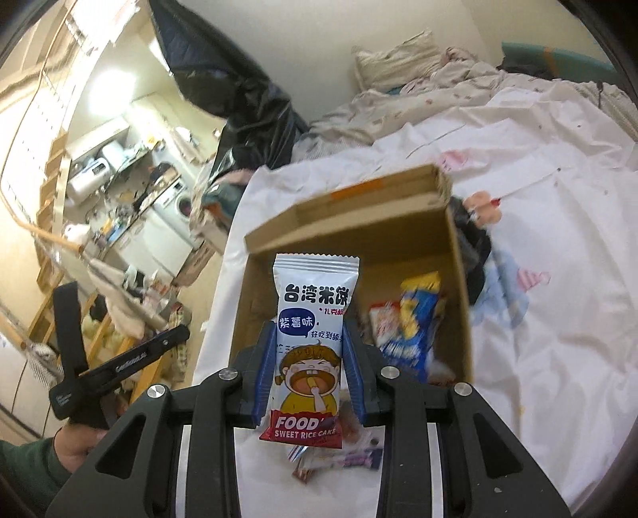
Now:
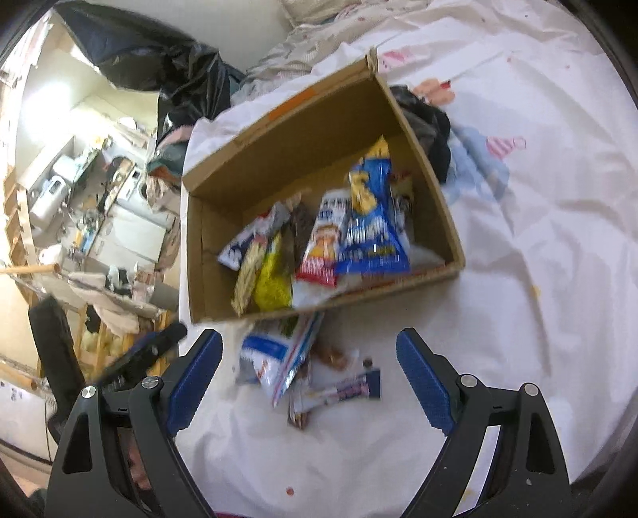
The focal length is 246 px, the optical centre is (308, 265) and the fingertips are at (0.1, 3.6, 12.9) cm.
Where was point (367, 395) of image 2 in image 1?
[368, 466]
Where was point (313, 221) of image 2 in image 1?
[360, 326]
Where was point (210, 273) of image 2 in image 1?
[253, 333]
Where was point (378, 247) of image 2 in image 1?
[408, 368]
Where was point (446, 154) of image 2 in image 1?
[482, 279]
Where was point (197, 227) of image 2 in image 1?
[250, 290]
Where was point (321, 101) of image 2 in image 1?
[391, 218]
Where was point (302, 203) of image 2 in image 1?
[353, 300]
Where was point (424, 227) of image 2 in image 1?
[446, 344]
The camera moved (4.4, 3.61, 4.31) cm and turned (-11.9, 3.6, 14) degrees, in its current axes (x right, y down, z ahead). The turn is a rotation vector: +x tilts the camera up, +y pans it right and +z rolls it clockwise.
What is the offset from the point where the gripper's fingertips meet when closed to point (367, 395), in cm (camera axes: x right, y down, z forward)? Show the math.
Match in image 1: (368, 466)
Lens distortion: too large to triangulate
Depth ≈ 19.3 cm
Right of the camera ≈ 5.2 cm
Down from the camera ≈ 11.6 cm
Offset = (right, down, depth) - fingertips = (5.2, 11.6, 19.3) - (0.1, 3.6, 12.9) = (5.1, 8.0, 6.4) cm
Would the fingertips close on that exact spot? no
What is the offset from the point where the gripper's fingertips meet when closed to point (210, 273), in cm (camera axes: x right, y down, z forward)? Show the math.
Match in image 1: (253, 333)
Lens distortion: too large to triangulate
Depth ≈ 30.3 cm
Right of the camera ≈ -12.8 cm
Down from the camera ≈ 1.1 cm
Offset = (right, down, depth) - fingertips = (-12.8, 1.1, 30.3) - (0.1, 3.6, 12.9) = (-12.9, -2.5, 17.4) cm
Would the fingertips close on that exact spot? no
